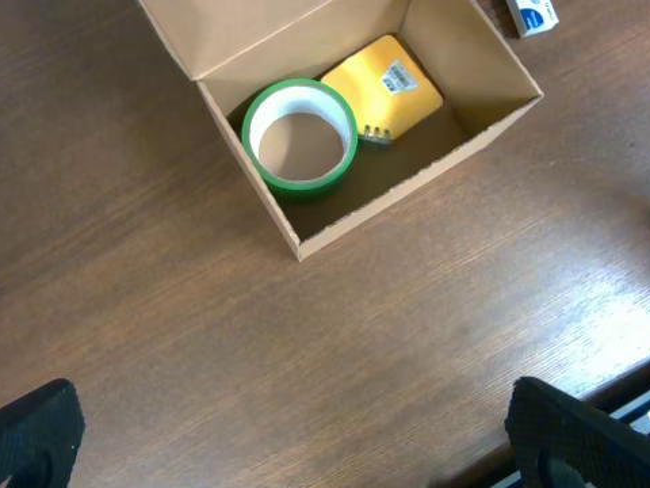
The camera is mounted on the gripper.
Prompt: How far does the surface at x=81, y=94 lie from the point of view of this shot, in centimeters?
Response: 38.9 centimeters.

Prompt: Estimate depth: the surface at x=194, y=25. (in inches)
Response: 11.5 inches.

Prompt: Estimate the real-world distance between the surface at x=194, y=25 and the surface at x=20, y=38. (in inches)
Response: 8.9 inches.

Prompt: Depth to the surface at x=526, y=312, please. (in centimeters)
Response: 38.0 centimeters.

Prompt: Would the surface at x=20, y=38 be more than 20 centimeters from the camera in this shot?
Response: Yes.

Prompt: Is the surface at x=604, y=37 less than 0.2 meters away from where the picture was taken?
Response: No.

